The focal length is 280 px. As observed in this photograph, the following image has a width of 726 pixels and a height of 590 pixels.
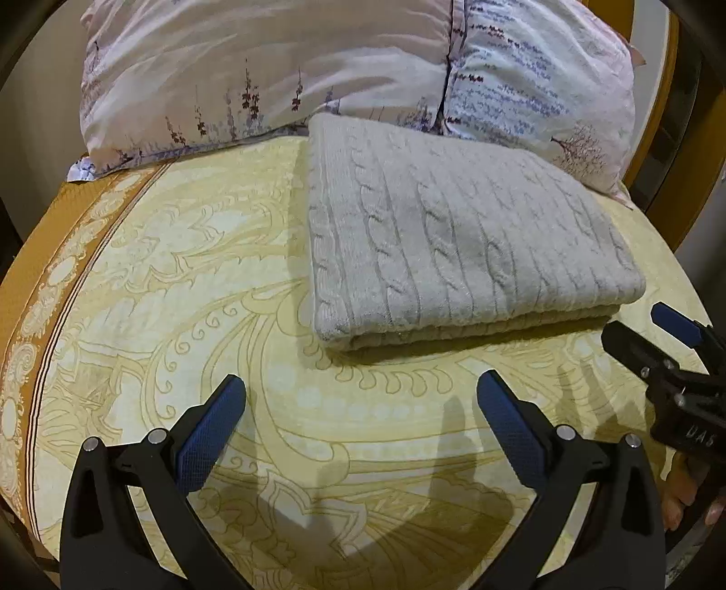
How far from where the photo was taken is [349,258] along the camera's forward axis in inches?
4.77

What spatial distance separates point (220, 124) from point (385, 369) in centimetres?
31.6

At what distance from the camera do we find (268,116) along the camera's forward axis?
26.0 cm

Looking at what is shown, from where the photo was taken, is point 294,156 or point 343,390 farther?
point 294,156

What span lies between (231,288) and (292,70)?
0.256 metres

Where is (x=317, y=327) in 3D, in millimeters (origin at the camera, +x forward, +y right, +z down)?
(111, -18, 13)

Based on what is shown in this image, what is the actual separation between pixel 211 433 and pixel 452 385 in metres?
0.105

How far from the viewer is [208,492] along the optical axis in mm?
83

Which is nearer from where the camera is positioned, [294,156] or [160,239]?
[160,239]

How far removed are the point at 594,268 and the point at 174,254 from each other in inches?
11.16

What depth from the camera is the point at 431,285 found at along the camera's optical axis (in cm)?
11.9

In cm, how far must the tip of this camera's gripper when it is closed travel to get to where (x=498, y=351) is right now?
7.9

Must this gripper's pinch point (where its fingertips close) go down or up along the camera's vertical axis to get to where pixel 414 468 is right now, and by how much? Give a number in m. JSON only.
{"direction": "down", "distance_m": 0.038}

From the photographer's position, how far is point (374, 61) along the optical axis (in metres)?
0.233

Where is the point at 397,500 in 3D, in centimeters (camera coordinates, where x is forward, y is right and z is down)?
(9.1, 1.4, 8.4)

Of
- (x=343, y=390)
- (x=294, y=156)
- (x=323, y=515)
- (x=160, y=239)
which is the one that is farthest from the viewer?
(x=294, y=156)

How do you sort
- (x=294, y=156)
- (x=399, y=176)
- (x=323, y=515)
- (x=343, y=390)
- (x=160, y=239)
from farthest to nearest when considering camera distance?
1. (x=294, y=156)
2. (x=160, y=239)
3. (x=399, y=176)
4. (x=343, y=390)
5. (x=323, y=515)

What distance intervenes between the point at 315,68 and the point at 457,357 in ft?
1.035

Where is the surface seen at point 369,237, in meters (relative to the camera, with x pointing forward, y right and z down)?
(0.125, 0.003, -0.026)

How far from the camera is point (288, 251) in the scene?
169 millimetres

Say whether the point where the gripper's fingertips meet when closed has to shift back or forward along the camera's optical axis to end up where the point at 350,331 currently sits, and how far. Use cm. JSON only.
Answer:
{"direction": "back", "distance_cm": 1.9}

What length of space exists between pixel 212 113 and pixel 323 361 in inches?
11.83

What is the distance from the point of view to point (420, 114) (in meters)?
0.286

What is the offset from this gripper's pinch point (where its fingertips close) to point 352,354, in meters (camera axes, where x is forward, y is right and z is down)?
(0.003, -0.004, -0.006)

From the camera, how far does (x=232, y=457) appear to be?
9.5cm

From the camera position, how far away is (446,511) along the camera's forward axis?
0.088 metres

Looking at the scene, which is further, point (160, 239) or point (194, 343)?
point (160, 239)
